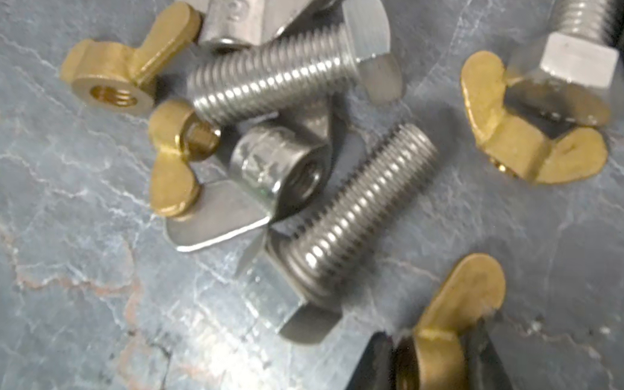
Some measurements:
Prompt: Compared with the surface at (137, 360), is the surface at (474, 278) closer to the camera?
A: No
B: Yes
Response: B

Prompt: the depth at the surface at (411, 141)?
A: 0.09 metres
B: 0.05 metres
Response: A

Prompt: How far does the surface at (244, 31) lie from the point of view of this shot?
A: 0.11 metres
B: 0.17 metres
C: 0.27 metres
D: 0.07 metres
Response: A

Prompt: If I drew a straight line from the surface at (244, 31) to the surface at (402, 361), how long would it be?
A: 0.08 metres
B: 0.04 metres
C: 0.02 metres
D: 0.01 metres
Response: A

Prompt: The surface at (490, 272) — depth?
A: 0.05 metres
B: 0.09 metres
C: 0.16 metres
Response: B

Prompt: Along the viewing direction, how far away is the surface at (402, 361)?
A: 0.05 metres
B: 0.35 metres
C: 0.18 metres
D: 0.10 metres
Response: D

